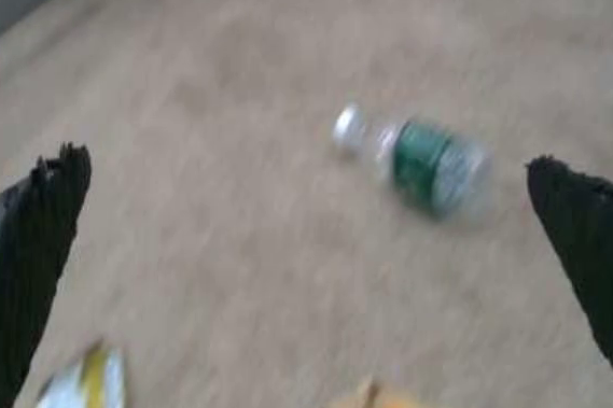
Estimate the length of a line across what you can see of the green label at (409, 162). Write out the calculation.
True size ≈ 4.3 cm
Edge pixels: (393, 159), (437, 169)
Size in pixels = √((437 − 393)² + (169 − 159)²) = 45 px
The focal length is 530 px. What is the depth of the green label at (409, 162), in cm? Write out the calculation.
Distance from the camera = focal length × true size / size in pixels = 530 × 4.3 / 45 = 50.6 cm
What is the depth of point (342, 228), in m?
0.536
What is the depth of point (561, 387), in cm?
38.6
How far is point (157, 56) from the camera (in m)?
0.901
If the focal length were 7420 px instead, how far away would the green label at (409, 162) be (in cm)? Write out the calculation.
Distance from the camera = focal length × true size / size in pixels = 7420 × 4.3 / 45 = 709.0 cm
